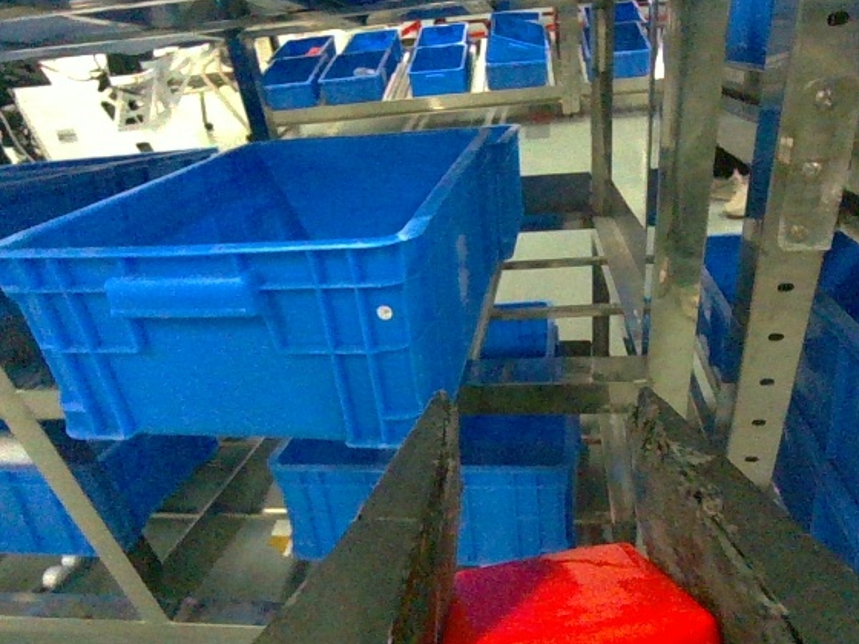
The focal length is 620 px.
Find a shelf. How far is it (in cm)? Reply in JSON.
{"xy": [804, 170], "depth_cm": 45.3}
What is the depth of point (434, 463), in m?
0.081
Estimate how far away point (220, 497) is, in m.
1.036
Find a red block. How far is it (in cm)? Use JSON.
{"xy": [582, 617], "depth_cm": 7.1}
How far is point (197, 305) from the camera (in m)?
0.411
